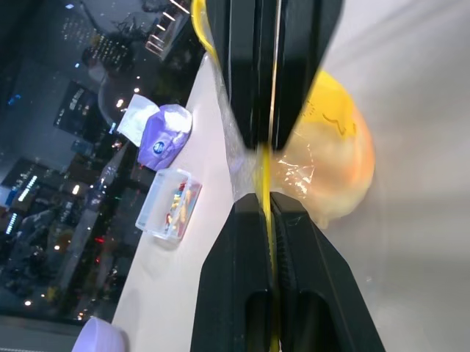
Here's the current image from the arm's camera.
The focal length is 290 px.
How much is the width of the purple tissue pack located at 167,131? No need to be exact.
Around 8 cm, I'd say.
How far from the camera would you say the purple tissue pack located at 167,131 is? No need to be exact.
I'd estimate 53 cm.
